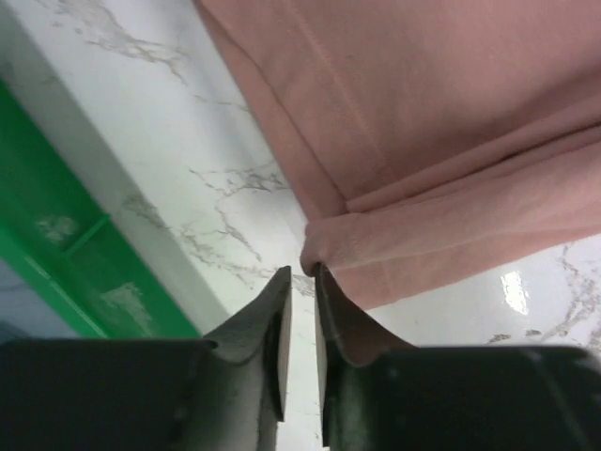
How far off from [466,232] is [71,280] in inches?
6.07

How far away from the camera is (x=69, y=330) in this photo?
0.208 metres

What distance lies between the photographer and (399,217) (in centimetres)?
15.4

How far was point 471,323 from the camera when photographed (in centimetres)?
21.7

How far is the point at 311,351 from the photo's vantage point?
230 mm

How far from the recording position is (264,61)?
14.9cm

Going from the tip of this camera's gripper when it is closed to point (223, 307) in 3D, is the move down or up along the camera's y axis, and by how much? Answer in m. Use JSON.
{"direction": "down", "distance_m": 0.028}

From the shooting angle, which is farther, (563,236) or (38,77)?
(563,236)

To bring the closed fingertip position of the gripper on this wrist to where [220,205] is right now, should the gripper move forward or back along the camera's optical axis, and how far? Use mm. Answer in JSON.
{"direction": "forward", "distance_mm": 32}

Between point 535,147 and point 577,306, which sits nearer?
point 535,147

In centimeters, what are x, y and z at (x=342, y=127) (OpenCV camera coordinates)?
(1.6, -4.4, 16.2)

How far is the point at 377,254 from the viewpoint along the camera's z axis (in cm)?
15.5

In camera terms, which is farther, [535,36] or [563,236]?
[563,236]

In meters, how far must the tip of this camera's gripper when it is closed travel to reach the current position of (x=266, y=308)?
0.052

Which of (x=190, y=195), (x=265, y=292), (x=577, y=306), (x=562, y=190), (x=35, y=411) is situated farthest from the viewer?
(x=577, y=306)

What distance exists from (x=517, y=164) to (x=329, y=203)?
83mm

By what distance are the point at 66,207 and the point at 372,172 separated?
0.135m

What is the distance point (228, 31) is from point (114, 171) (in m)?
0.084

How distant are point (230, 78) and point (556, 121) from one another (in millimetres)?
135

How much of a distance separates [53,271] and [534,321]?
9.63 inches

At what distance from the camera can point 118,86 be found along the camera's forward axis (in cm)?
15.5

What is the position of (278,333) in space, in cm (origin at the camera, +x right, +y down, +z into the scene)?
(-0.7, 2.6, 8.9)

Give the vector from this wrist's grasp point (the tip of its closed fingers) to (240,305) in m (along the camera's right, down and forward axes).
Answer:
(-0.036, 0.027, 0.063)

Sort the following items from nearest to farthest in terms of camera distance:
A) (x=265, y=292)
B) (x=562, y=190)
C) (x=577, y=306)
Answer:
(x=265, y=292) < (x=562, y=190) < (x=577, y=306)

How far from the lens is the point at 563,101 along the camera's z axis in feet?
0.494

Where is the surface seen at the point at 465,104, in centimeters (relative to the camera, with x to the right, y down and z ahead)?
(6.7, -5.1, 15.3)

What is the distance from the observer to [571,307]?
0.211 meters
